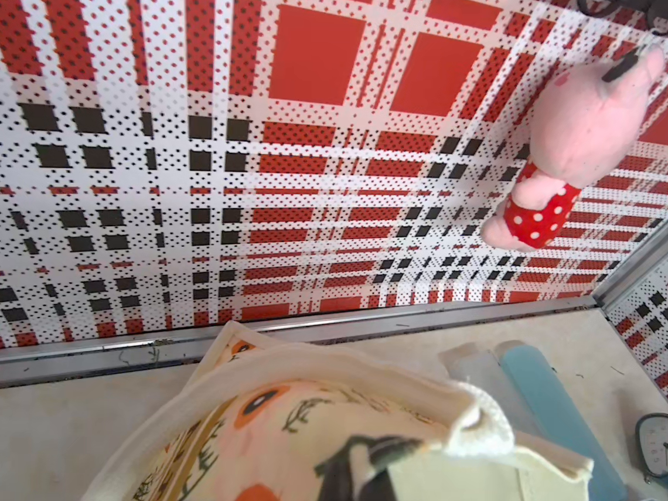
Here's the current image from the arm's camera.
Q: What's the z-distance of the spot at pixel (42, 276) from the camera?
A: 16.5 in
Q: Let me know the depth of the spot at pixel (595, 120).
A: 12.6 in
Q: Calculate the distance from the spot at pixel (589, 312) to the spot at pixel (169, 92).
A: 30.4 in
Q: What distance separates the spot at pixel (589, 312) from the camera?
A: 28.7 in
